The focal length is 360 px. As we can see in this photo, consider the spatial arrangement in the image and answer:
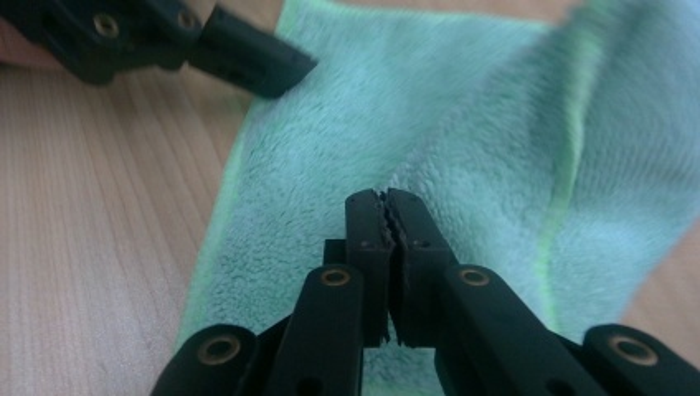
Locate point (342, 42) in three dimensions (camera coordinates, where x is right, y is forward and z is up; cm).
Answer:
(-0.3, 15.3, 6.7)

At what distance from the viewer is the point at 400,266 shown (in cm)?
7.8

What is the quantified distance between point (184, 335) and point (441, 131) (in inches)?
4.27

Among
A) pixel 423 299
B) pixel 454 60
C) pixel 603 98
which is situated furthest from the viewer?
pixel 454 60

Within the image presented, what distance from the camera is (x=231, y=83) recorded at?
0.13 meters

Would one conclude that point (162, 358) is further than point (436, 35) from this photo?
No

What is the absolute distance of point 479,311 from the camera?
0.200 feet

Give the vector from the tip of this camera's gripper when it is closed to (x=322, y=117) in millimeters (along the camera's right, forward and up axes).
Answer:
(-18, 16, 35)

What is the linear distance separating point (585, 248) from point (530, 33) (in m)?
0.10

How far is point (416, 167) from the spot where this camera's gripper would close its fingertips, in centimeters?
2.2

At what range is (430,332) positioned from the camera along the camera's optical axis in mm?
76

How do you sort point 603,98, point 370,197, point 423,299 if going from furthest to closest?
point 603,98 → point 370,197 → point 423,299

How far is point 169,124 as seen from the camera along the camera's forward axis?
14.4 centimetres

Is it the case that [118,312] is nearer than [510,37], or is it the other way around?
[118,312]

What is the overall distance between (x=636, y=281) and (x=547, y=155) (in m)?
0.04

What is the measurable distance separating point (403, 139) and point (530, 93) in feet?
0.16

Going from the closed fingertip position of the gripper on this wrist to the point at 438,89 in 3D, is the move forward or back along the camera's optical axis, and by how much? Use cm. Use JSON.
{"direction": "forward", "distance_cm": 2.6}

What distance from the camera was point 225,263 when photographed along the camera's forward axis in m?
0.10

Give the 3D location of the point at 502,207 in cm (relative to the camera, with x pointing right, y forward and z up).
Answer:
(4.7, 11.0, -0.3)

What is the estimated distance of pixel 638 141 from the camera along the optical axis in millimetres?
114

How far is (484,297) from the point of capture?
0.210 feet

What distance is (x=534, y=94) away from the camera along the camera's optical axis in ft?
0.43

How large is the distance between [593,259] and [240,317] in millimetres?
99

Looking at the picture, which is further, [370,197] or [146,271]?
[146,271]

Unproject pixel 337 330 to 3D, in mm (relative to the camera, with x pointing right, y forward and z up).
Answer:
(-2, 57, -21)

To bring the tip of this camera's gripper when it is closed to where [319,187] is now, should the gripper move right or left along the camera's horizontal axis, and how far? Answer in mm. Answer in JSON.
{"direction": "left", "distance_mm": 18}

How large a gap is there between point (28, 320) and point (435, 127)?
152 mm
